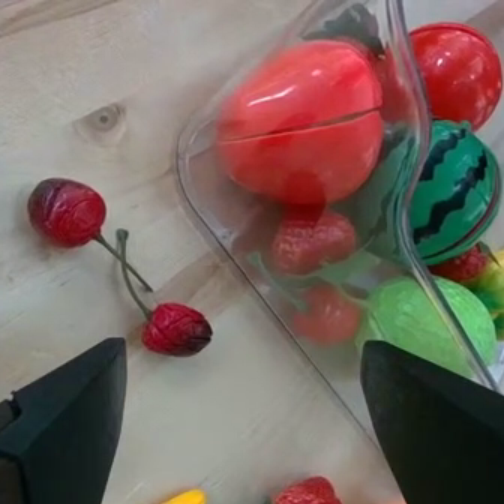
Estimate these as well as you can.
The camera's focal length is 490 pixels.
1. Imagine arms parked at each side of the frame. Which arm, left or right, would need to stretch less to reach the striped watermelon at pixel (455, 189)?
Right.
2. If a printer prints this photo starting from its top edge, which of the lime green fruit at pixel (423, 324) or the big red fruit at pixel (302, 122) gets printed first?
The big red fruit.
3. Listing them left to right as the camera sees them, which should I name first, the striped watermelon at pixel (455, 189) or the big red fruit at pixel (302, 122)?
The big red fruit.
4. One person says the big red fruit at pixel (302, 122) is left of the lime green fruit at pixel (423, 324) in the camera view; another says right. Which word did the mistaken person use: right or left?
Right.
